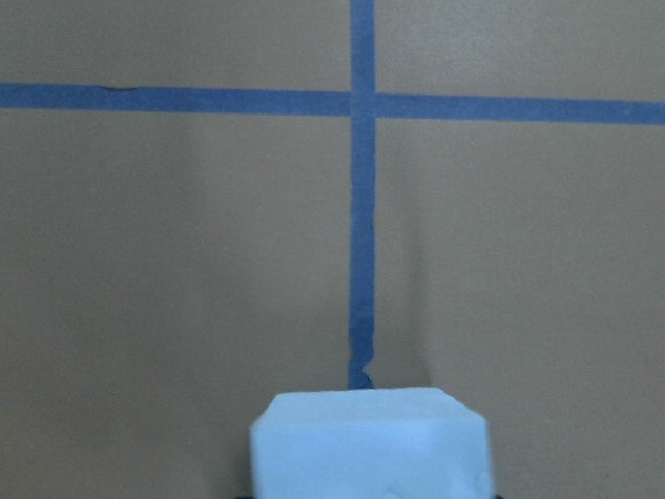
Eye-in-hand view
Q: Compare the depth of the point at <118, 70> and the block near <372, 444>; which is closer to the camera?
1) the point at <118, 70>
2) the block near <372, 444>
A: 2
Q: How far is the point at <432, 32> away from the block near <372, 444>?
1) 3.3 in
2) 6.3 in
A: 2
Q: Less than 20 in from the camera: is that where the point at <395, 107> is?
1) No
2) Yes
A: 2
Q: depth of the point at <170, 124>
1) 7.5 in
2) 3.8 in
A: 1
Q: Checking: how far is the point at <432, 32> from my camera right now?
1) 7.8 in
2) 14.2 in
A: 1
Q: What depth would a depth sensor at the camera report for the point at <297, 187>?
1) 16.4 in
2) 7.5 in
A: 2
